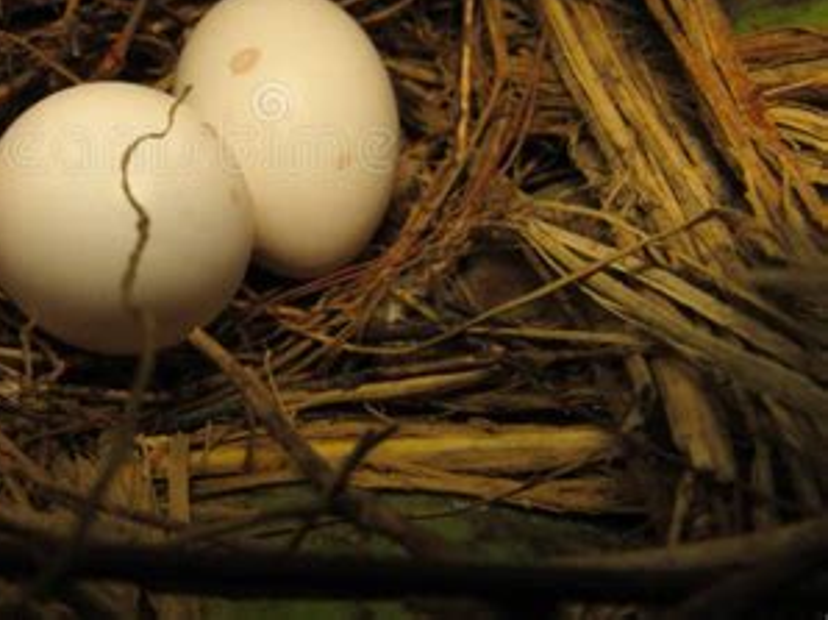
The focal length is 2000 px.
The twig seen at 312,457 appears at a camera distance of 6.9 inches.
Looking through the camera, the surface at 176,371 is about 8.1 inches away.
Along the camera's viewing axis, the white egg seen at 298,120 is 7.9 inches out.
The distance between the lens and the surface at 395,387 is 7.7 inches.
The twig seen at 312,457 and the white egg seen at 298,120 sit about 1.6 inches from each other.
